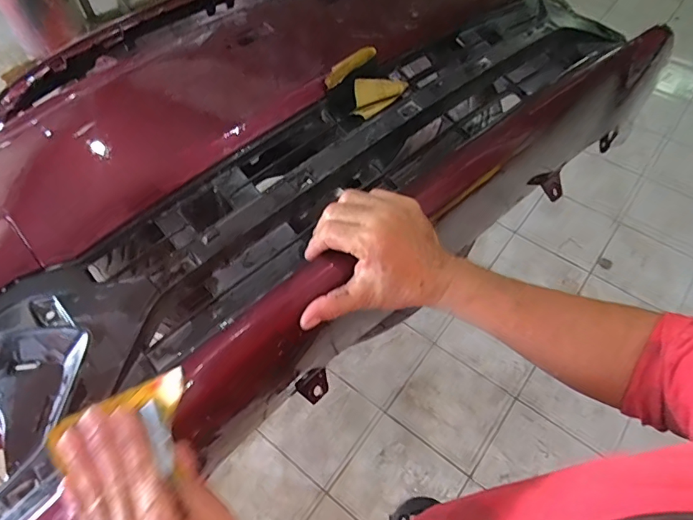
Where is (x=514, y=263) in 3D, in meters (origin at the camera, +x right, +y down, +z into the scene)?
(0.667, 0.014, 1.917)

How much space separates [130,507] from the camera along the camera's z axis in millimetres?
303

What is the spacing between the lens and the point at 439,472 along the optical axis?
138.7 centimetres

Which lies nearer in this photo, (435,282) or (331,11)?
(435,282)

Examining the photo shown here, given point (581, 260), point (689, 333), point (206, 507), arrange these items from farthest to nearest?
point (581, 260) > point (689, 333) > point (206, 507)

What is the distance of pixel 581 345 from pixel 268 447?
1.16 meters

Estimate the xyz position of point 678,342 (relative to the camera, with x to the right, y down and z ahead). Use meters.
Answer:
(0.268, 0.067, 0.400)

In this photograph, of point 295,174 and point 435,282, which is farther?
point 295,174

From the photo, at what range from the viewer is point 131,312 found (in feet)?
1.35

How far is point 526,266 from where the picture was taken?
1914 mm

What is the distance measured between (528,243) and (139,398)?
5.772 ft

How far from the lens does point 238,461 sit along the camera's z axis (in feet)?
4.38

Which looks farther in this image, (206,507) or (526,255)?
(526,255)

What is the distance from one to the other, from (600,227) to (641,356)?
5.403 feet

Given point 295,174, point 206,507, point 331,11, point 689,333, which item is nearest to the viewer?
point 206,507

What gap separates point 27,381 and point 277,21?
494mm

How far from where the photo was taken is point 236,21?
1.872 feet

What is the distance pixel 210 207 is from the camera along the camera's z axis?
1.622ft

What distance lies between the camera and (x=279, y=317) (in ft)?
1.41

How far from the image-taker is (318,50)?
1.793 feet

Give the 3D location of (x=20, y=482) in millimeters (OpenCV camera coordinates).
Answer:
(-291, 199, 389)

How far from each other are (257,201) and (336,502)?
3.694ft

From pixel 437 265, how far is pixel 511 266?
1.61 metres
